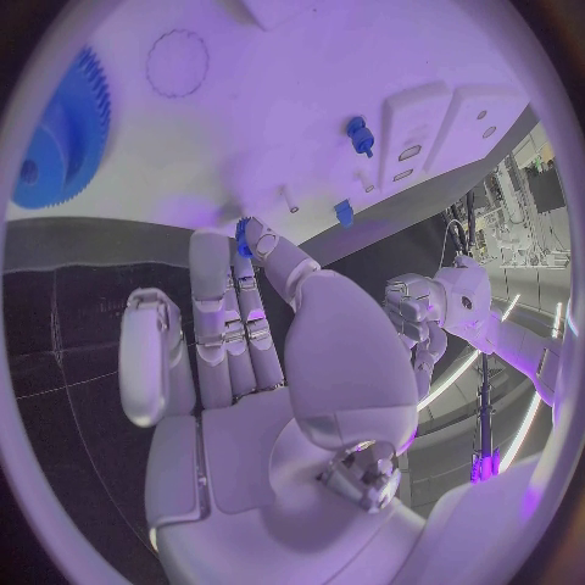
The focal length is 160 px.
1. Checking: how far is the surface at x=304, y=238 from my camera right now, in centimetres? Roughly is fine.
26 cm
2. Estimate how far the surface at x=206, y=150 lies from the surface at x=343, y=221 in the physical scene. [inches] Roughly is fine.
6 in
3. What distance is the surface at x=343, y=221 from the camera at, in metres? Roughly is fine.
0.18 m
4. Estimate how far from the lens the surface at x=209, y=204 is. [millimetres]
107 mm
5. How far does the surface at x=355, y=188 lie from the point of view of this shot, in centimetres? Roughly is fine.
16 cm
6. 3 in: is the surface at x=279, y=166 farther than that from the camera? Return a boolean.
true
